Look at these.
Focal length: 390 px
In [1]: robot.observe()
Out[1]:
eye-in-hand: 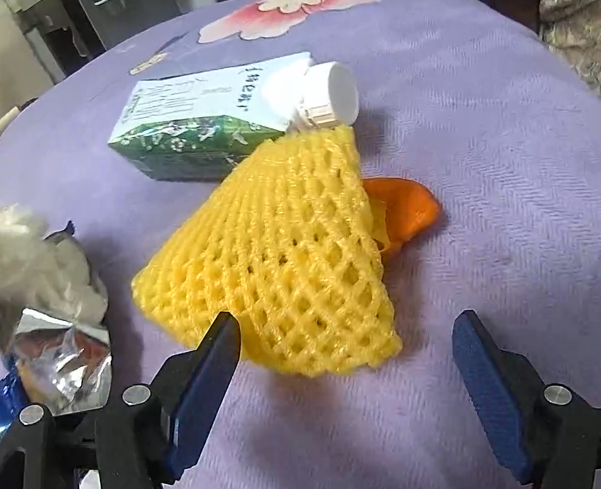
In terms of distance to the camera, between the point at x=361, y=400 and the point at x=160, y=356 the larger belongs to the point at x=160, y=356.
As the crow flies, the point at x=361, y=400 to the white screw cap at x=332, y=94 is 11.1 cm.
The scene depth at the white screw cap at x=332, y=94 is 14.1 cm.
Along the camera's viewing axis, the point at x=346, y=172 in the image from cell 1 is 11.9 cm out.
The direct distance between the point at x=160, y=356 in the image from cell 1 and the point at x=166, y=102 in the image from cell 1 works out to 11.9 cm.
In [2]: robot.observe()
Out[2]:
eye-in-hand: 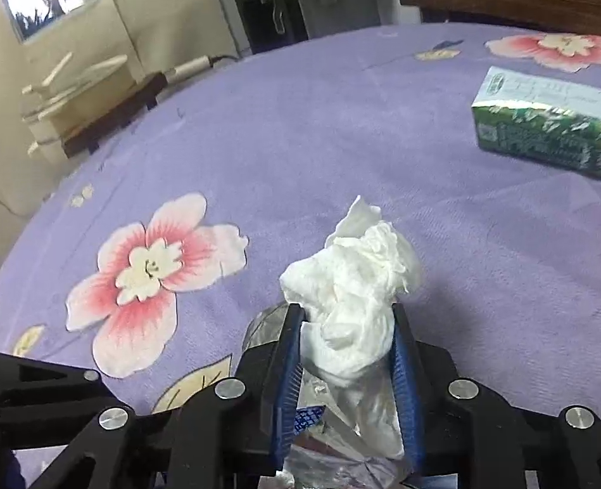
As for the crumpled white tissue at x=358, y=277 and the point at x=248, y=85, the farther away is the point at x=248, y=85.
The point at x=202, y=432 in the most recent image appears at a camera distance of 6.6 cm.
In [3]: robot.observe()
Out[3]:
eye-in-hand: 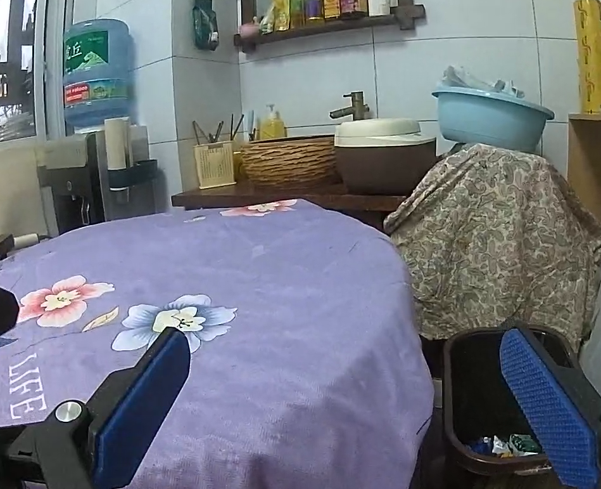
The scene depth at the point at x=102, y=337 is 37.3 cm.
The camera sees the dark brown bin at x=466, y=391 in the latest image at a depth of 62.2 cm.
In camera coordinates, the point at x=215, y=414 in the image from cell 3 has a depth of 26.4 cm.
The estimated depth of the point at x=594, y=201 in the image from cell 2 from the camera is 18.5 cm.
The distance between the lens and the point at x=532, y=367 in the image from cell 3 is 8.6 cm.
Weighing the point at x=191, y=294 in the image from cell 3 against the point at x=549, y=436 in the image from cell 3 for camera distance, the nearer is the point at x=549, y=436 in the image from cell 3.
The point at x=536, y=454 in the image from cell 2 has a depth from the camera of 6.0 cm.
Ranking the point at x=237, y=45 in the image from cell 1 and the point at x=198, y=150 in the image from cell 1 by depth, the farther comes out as the point at x=237, y=45 in the image from cell 1.
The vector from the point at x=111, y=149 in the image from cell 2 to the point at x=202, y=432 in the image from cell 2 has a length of 51.6 cm.
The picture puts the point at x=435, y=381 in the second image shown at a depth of 7.9 cm.
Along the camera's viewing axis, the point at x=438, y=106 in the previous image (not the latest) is 29.1 cm out.
